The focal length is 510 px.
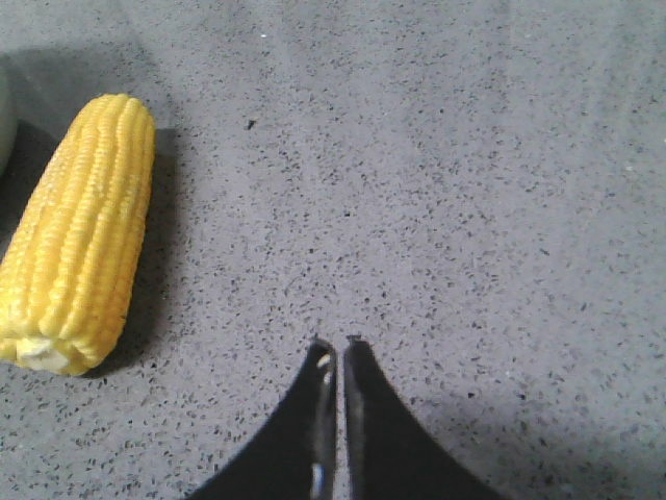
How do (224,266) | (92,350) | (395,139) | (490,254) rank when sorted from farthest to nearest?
(395,139) > (224,266) > (490,254) > (92,350)

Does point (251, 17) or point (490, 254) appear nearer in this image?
point (490, 254)

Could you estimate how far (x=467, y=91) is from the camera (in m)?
0.295

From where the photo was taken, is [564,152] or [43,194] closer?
[43,194]

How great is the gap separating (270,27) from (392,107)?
13.9cm

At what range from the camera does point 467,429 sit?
0.182 meters

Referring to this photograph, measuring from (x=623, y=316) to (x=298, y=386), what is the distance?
0.158 metres

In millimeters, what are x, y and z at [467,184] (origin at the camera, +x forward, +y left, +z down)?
(252, -64, -27)

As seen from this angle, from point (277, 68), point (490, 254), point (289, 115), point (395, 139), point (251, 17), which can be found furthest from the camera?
point (251, 17)

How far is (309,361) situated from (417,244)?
14.1 cm

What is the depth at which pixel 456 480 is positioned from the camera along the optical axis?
0.065 meters

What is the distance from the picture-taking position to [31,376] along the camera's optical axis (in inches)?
8.87

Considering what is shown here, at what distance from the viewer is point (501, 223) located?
9.22 inches

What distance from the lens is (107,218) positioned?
0.737 ft

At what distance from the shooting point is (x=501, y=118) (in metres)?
0.277

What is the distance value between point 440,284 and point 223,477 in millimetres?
164

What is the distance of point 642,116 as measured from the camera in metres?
0.261

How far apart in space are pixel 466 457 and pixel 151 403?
124 millimetres

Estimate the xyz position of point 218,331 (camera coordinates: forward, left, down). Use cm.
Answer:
(22.3, 5.2, 4.1)

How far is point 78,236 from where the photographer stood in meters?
0.212

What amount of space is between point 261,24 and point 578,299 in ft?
0.975

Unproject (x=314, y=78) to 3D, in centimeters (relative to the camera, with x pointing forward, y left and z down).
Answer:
(32.9, 1.4, -10.3)

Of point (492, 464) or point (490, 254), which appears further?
point (490, 254)
